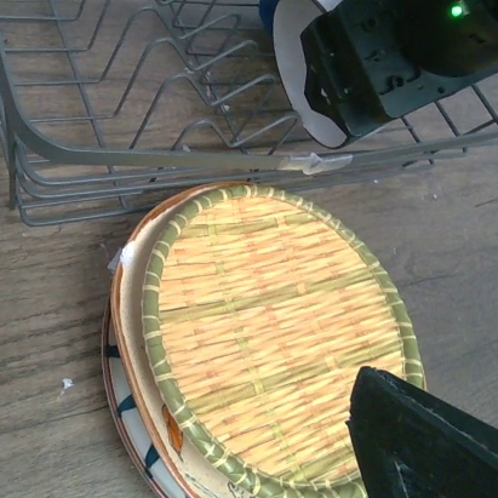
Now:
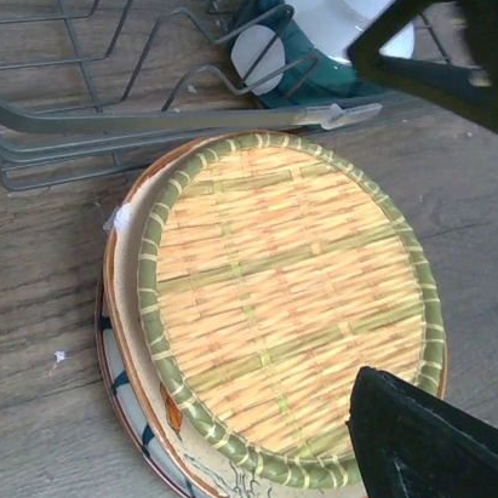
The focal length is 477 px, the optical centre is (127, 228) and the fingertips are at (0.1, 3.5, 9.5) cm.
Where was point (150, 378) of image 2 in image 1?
[154, 401]
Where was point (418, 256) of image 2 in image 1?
[394, 297]
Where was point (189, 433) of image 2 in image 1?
[190, 454]
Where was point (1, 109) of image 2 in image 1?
[35, 136]
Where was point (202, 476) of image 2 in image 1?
[203, 496]
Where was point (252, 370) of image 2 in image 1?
[247, 397]
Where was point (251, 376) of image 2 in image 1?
[246, 402]
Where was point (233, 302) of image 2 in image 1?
[227, 334]
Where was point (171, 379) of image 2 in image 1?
[173, 399]
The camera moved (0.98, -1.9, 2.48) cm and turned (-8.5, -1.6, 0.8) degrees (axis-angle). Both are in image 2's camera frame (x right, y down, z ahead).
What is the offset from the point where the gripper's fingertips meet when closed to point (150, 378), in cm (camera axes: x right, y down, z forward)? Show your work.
Same point in image 1: (154, 401)
Lens distortion: small
With the camera's turn undone = (154, 401) rotated by (8.5, 1.6, -0.8) degrees = (168, 324)
Disparity in y = 324 - 378 = -54 px
Pixels from centre = 324 - 228 = 96 px
Depth = (focal length · move down - pixels from centre · move ahead) / disparity = (477 · (-1.9) - 96 · 2.48) / (-54) = (-906.3 - 238.08) / (-54) = -1144.38 / (-54) = 21.2 cm
Right of the camera = (x - centre x) · depth / focal length = (150 - 127) · 21.2 / 477 = 1.0 cm
Down from the camera = (y - centre y) · depth / focal length = (378 - 228) · 21.2 / 477 = 6.7 cm
Offset = (right, down, depth) - fingertips = (1.0, 6.7, 21.2) - (0.1, 3.5, 9.5) = (0.9, 3.2, 11.7) cm
Would the fingertips close on that exact spot? no
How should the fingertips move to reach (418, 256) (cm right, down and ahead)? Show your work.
Same point in image 1: (394, 297)
Lens distortion: small
With the camera's turn undone = (394, 297) rotated by (8.5, 1.6, -0.8) degrees = (409, 222)
Disparity in y = 222 - 256 = -34 px
Pixels from centre = 222 - 228 = -6 px
Depth = (focal length · move down - pixels from centre · move ahead) / disparity = (477 · (-1.9) - (-6) · 2.48) / (-34) = (-906.3 - (-14.88)) / (-34) = -891.42 / (-34) = 26.2 cm
Right of the camera ≈ 16.2 cm
Down from the camera ≈ 1.6 cm
Offset = (right, down, depth) - fingertips = (16.2, 1.6, 26.2) - (0.1, 3.5, 9.5) = (16.1, -1.9, 16.7) cm
Would the fingertips close on that exact spot? no
